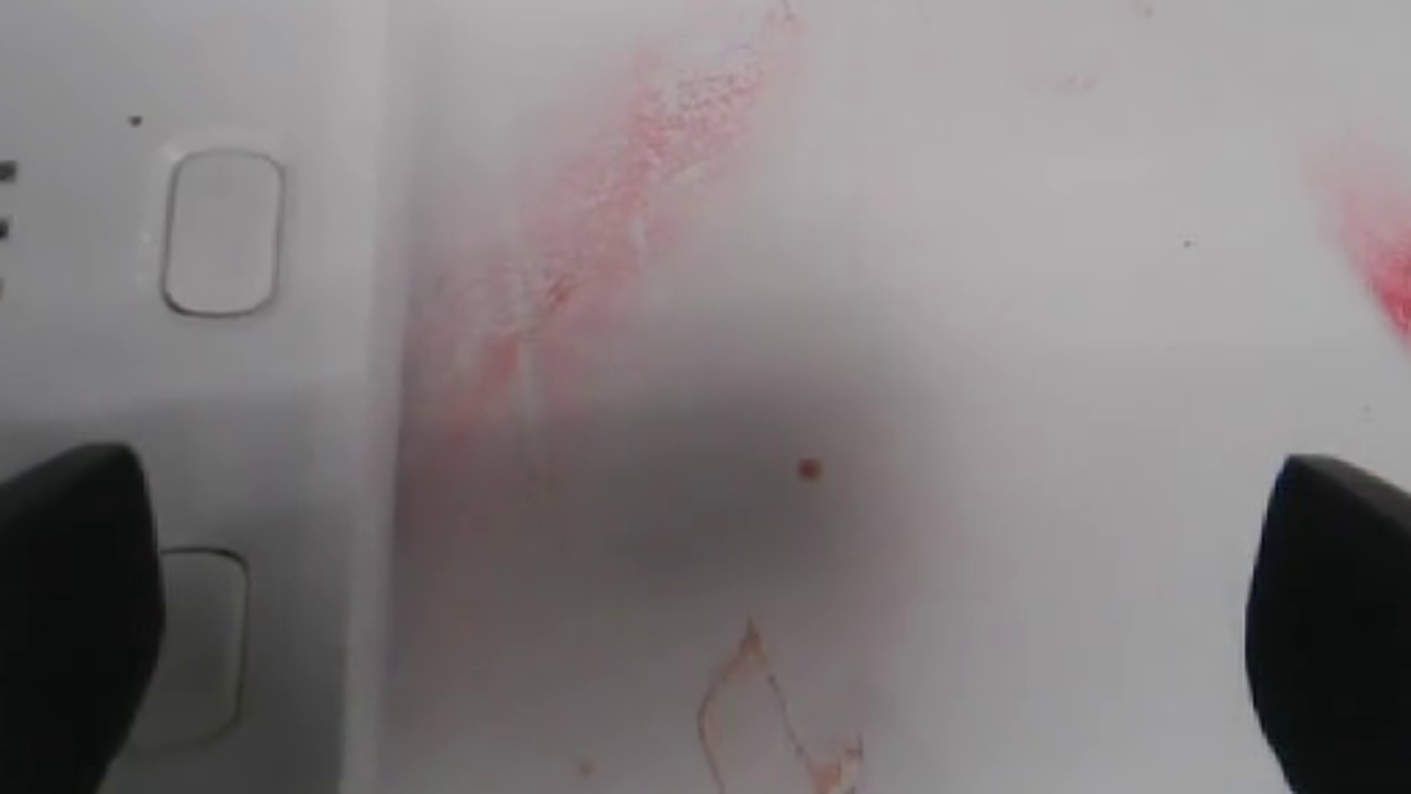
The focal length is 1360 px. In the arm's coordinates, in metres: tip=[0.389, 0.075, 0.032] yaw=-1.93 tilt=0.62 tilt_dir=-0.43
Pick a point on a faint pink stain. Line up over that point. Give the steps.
Faint pink stain: at (1384, 211)
Where the gripper would land: (674, 613)
Offset right in the image ~ 0.098 m
Offset up in the image ~ 0.055 m
Image right, in the arm's axes = (cos(yaw), sin(yaw)) = (cos(-1.93), sin(-1.93)) = (-0.352, -0.936)
Image up, in the arm's axes = (-sin(yaw), cos(yaw)) = (0.936, -0.352)
Move = offset right * image right + offset up * image up = 0.098 * (-0.352, -0.936) + 0.055 * (0.936, -0.352) = (0.017, -0.111) m
Target = tip + move = (0.389, 0.075) + (0.017, -0.111) = (0.406, -0.036) m
Distance to move = sqrt(0.017**2 + (-0.111)**2) = 0.112 m
Lined up before moving (within 0.02 m)? 0.112 >= 0.02, so no
